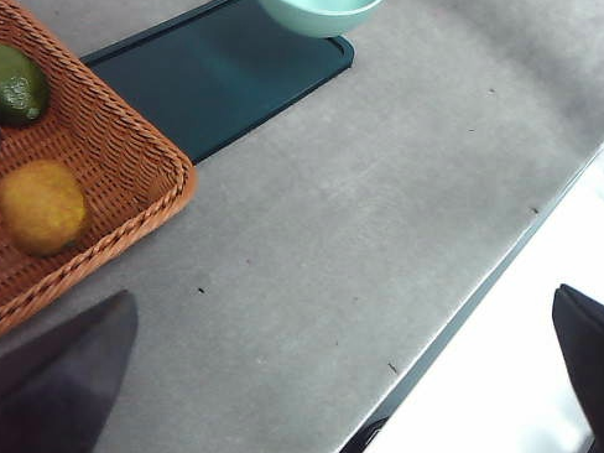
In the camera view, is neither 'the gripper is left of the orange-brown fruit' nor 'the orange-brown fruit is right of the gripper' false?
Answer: no
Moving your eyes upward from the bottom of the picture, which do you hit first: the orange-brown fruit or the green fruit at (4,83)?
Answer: the orange-brown fruit
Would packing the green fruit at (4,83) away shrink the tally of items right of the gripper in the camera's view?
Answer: no
